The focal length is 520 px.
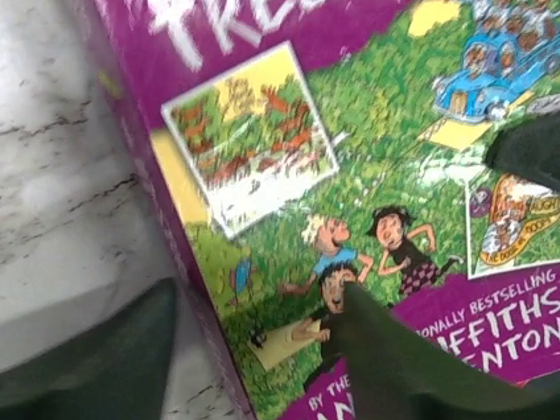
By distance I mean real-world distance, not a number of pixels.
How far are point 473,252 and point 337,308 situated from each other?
0.05m

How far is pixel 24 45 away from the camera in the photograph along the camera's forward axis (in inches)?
5.41

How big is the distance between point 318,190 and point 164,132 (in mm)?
46

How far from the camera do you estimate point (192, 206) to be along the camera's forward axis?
5.17 inches

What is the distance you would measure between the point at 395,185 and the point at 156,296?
3.05 inches

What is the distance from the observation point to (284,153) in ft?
0.46

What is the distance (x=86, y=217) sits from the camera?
0.499 ft

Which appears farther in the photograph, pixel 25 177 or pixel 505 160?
pixel 505 160

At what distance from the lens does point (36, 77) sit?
0.459 ft

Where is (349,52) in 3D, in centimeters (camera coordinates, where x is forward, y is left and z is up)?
(14.1, -1.9, 4.3)

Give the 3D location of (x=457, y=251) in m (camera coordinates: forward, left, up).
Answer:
(0.169, -0.058, -0.014)

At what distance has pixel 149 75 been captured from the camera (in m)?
0.12

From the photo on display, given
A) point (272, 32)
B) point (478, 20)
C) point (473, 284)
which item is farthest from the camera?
point (473, 284)

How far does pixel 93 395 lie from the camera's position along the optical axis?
3.01 inches

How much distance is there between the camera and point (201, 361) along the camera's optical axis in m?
0.18

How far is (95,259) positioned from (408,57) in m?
0.11

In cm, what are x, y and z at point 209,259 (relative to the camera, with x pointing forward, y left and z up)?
(13.7, 1.9, -1.3)

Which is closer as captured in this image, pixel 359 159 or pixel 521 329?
pixel 359 159

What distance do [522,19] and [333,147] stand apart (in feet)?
0.23

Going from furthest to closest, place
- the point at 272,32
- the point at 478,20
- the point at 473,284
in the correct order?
the point at 473,284, the point at 478,20, the point at 272,32

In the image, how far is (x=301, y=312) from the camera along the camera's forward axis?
0.501 feet

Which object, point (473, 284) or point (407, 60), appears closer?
point (407, 60)

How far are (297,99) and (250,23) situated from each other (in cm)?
2.3
